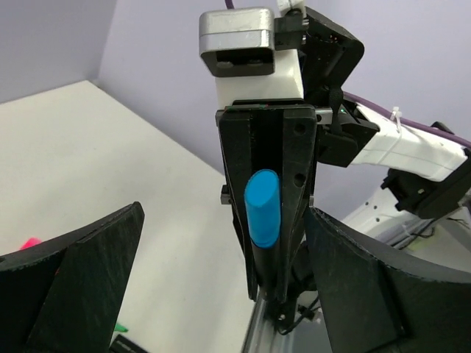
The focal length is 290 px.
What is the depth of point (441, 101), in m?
0.654
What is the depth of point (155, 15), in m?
0.745
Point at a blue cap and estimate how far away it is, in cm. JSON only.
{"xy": [262, 189], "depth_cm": 14.4}
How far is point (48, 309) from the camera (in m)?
0.075
